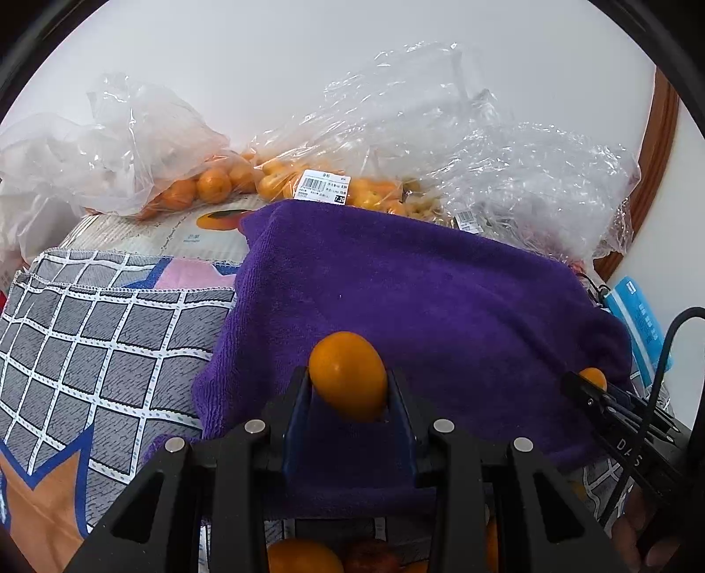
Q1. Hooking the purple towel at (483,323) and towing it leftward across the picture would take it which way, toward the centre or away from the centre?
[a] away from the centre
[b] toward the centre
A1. [b] toward the centre

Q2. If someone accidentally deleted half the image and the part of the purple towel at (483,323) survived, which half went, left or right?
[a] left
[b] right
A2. [a] left

